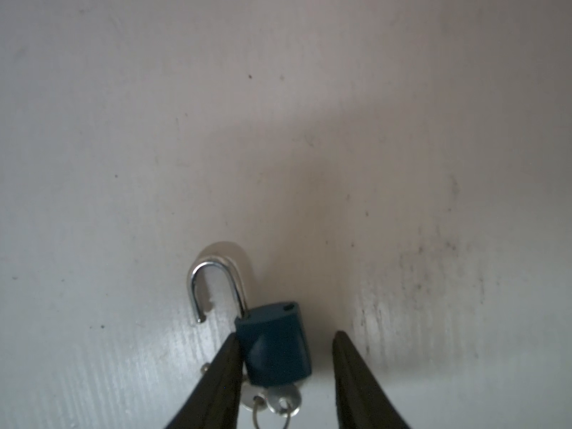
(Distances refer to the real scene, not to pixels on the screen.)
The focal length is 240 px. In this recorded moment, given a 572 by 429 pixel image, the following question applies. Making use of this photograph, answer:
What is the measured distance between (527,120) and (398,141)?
4.7 centimetres

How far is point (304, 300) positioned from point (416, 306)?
0.147ft

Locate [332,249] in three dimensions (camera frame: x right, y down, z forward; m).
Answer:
(0.018, 0.013, 0.094)

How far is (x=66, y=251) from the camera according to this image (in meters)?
0.094

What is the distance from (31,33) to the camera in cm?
8.4

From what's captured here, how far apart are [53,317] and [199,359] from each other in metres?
0.060

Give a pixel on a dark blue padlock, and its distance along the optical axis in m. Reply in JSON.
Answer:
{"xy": [272, 341], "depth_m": 0.086}

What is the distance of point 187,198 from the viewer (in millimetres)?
91

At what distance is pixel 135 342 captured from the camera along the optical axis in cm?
9.9

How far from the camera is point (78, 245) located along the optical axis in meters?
0.093

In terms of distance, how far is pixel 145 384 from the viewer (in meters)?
0.102

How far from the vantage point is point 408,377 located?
3.94 inches

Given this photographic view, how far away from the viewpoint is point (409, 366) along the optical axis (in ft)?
0.326

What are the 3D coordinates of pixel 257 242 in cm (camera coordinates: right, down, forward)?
(-1.1, 1.0, 9.4)

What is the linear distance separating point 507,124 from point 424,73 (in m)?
0.035
